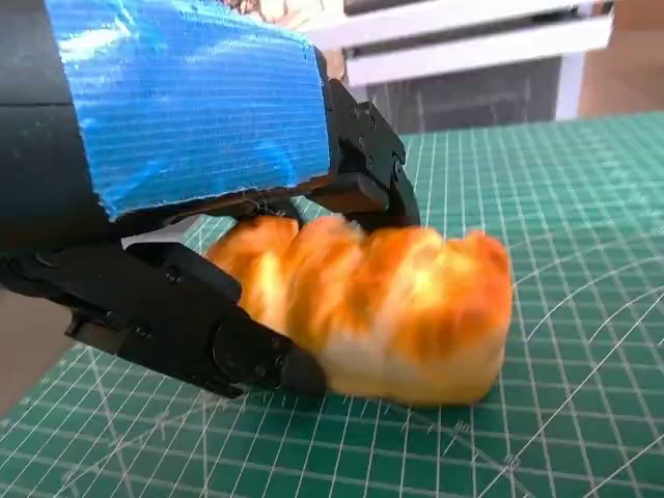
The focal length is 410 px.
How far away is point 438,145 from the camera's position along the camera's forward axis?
0.31 m

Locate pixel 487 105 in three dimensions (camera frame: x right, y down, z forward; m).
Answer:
(0.462, -0.432, 1.195)

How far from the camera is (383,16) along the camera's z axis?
0.82 metres

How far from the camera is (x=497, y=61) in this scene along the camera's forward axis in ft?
2.81

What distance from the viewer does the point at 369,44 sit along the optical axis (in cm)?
87.1

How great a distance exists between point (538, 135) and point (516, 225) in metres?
0.13

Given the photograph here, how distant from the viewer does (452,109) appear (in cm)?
122.1

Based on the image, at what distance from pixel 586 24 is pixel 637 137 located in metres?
0.73

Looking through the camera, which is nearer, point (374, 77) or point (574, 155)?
point (574, 155)

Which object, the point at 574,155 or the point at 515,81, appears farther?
the point at 515,81

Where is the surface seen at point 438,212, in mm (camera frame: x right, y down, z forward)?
(60, -22, 227)

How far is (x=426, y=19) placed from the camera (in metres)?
0.81

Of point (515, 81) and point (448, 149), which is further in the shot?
point (515, 81)

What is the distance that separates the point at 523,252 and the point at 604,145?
13.7cm

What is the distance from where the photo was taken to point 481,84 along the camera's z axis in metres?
1.17

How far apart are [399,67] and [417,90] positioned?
1.149ft

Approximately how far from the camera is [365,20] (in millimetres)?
832

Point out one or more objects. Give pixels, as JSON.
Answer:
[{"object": "mat", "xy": [580, 260]}]
